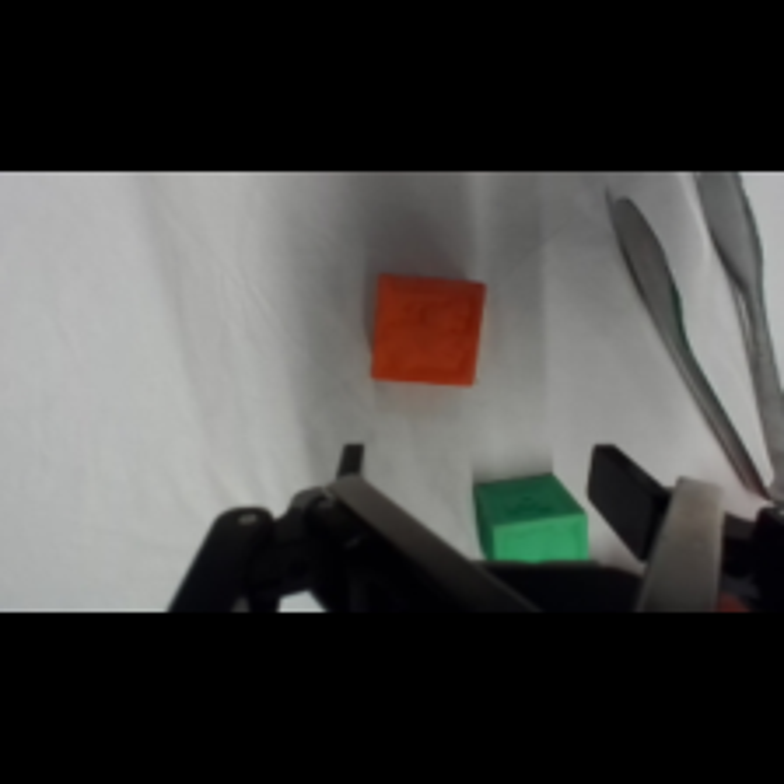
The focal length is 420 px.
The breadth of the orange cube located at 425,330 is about 55 millimeters.
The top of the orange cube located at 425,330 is 49 millimeters above the tabletop.
